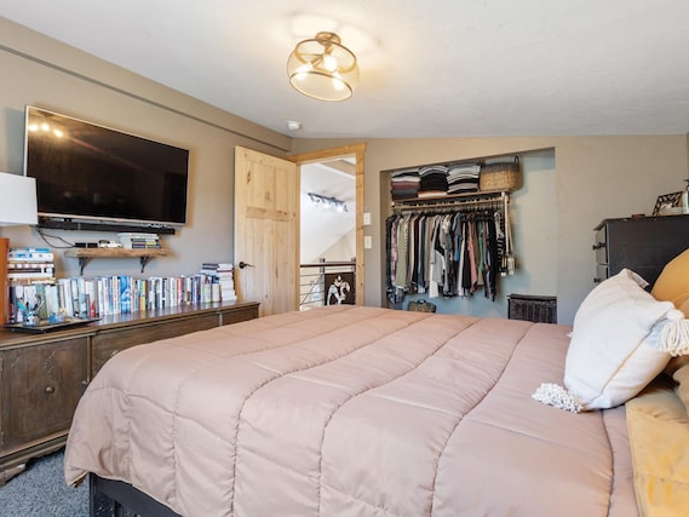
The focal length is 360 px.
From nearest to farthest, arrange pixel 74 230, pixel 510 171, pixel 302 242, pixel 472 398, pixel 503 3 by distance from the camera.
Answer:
pixel 472 398 < pixel 503 3 < pixel 74 230 < pixel 510 171 < pixel 302 242

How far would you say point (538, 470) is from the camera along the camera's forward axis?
2.03 feet

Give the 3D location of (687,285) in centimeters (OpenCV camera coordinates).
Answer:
(108, 8, 114)

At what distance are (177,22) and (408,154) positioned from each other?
2273mm

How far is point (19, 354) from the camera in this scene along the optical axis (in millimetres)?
1755

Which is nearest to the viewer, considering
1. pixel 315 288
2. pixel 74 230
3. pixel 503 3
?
pixel 503 3

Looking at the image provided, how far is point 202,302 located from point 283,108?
6.01 ft

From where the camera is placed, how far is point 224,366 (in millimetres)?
1115

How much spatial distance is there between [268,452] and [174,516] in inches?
19.4

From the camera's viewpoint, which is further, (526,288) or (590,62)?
(526,288)

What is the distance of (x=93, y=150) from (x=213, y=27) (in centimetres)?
120

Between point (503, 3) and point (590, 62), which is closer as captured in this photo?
point (503, 3)

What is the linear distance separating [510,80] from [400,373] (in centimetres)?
198

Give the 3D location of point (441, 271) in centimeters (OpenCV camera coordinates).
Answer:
(97, 13, 360)

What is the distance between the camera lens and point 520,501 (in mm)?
600

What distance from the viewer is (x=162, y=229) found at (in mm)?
2965

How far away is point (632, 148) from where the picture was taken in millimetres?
2723

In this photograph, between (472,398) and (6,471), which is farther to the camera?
(6,471)

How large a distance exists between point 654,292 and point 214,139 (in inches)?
132

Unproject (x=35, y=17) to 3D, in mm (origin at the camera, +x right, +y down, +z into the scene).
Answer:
(-1800, -1405, 2123)

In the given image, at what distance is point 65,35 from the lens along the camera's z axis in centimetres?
230

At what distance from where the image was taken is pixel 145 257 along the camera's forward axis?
282 centimetres

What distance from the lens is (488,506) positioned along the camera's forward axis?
0.62 meters
